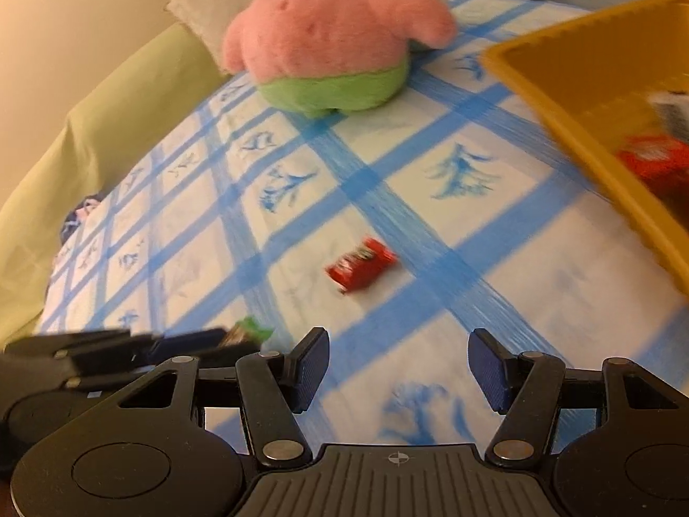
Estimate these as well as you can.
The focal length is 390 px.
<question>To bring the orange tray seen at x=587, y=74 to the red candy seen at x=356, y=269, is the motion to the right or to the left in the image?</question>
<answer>left</answer>
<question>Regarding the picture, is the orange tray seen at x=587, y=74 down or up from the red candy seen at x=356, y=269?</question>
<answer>up</answer>
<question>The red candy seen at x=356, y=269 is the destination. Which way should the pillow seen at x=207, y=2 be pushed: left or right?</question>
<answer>right</answer>
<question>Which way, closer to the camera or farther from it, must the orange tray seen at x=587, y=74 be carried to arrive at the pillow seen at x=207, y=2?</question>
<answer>farther</answer>
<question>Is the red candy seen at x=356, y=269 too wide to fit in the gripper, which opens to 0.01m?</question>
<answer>Yes.</answer>
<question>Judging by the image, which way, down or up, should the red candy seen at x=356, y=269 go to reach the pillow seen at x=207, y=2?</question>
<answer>up</answer>
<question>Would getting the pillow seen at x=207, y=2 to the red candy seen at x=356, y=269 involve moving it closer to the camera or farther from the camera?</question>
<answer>closer</answer>
